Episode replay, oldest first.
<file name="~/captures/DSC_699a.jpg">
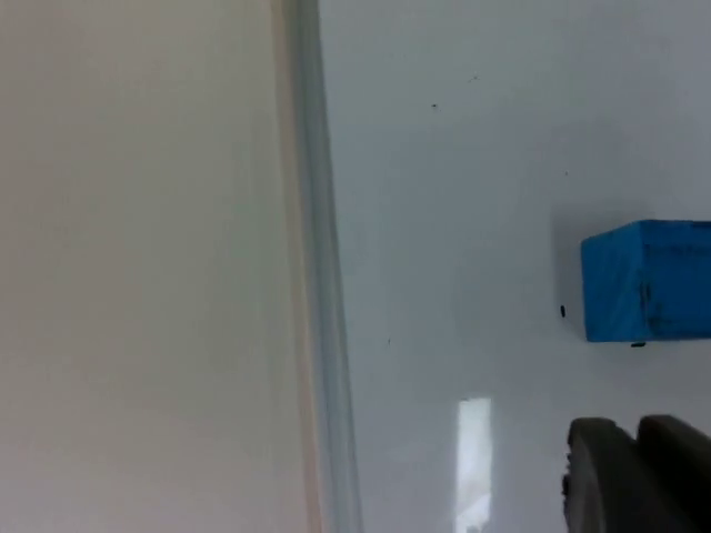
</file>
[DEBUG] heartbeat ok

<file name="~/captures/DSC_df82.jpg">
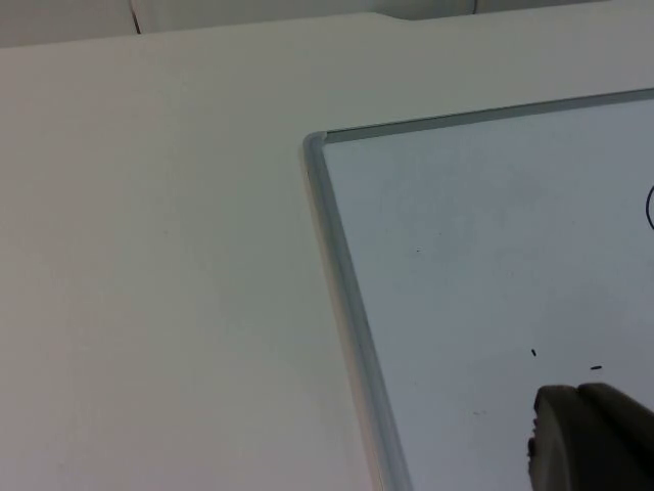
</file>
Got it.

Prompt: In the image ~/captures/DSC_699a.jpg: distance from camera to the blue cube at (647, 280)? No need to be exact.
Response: That's 28 cm.

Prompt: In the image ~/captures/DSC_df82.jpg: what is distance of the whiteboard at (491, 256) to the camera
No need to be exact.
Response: Maybe 49 cm.

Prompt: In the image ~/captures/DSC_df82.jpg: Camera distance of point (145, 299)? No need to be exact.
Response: 46 cm from the camera.

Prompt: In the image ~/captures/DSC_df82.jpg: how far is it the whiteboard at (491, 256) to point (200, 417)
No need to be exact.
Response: Roughly 25 cm in a straight line.

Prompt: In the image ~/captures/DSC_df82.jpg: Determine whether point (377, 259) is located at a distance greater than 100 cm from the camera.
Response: no

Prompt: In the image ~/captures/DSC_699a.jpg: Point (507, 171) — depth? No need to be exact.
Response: I'd estimate 34 cm.

